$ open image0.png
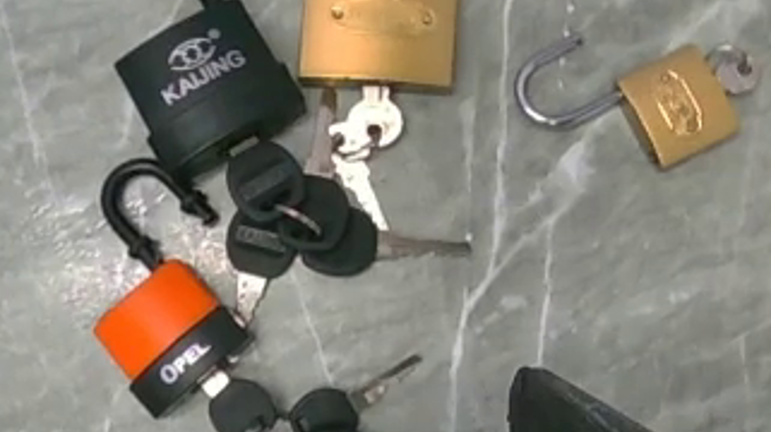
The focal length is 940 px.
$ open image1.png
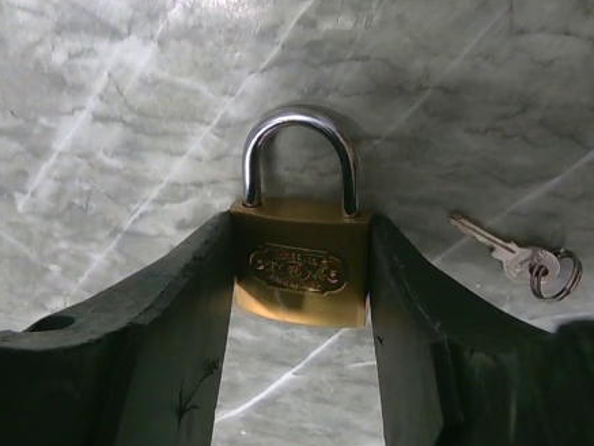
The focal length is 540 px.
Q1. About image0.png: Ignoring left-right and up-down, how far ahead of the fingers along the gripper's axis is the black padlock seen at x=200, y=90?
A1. 181 mm

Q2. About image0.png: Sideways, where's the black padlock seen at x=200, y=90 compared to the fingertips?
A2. left: 25 mm

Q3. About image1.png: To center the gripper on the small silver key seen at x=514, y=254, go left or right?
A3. right

